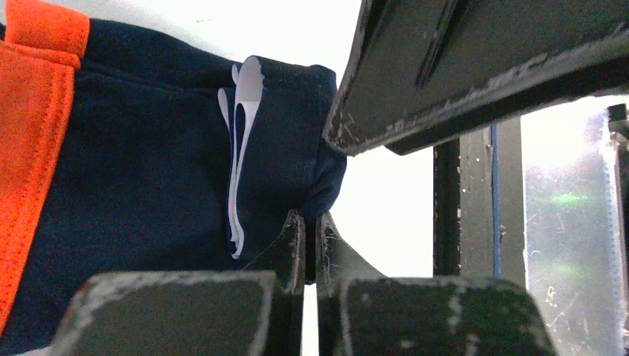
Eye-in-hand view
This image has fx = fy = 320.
| viewer distance to the spot at pixel (575, 245) | 16.8 inches |
| the spot at pixel (259, 238) depth (from camera) | 5.5 inches |
| the spot at pixel (166, 233) z distance from camera | 4.9 inches |
| depth reading for the spot at pixel (421, 34) | 3.3 inches |
| the spot at pixel (408, 166) distance to camera | 9.2 inches |
| range to the spot at pixel (493, 41) | 2.9 inches |
